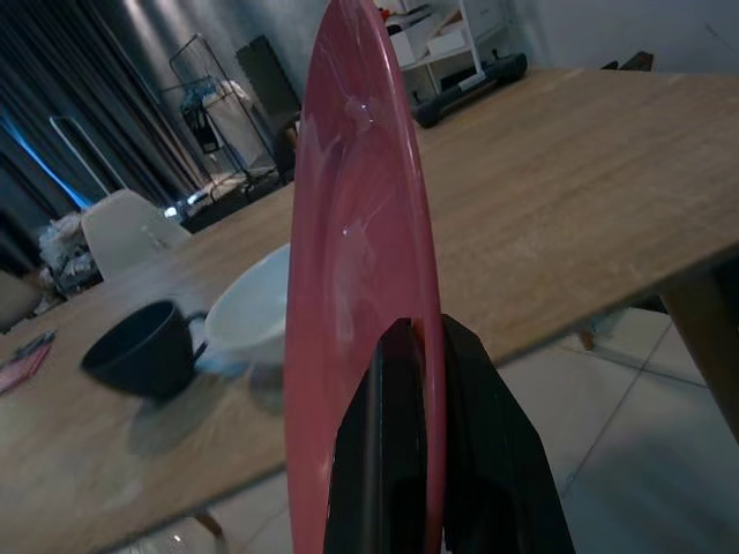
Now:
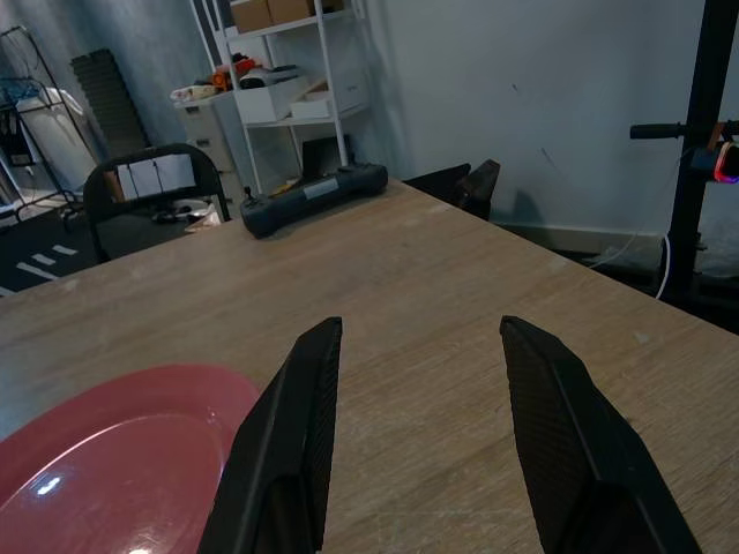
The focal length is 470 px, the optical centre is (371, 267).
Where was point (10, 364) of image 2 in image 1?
[287, 221]
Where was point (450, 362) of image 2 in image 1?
[581, 146]
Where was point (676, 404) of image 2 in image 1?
out of view
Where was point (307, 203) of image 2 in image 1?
[462, 94]
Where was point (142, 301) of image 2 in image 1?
hidden
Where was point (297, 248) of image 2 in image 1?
[459, 126]
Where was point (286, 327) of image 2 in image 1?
[462, 161]
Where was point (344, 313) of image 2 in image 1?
[502, 145]
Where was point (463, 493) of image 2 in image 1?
[588, 190]
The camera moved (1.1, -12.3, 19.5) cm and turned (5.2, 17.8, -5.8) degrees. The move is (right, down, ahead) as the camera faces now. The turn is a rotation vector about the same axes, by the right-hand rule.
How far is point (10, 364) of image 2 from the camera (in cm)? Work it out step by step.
Same point in image 1: (287, 221)
Lens distortion: small
Corrected for the turn = (287, 221) rotated by (-5.2, -17.8, 5.8) degrees = (127, 244)
Parallax in y = 244 - 364 = -120 px
Pixels from centre = 244 - 267 = -23 px
Depth = (focal length × move down - pixels from centre × move ahead) / parallax = (470 × (-12.3) - (-23) × 19.5) / (-120) = (-5781 - (-448.5)) / (-120) = -5332.5 / (-120) = 44.4 cm
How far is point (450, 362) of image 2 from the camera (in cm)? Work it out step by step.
Same point in image 1: (581, 146)
Lens distortion: small
Corrected for the turn = (581, 146) rotated by (-5.2, -17.8, 5.8) degrees = (429, 211)
Parallax in y = 211 - 362 = -151 px
Pixels from centre = 211 - 267 = -56 px
Depth = (focal length × move down - pixels from centre × move ahead) / parallax = (470 × (-12.3) - (-56) × 19.5) / (-151) = (-5781 - (-1092)) / (-151) = -4689 / (-151) = 31.1 cm
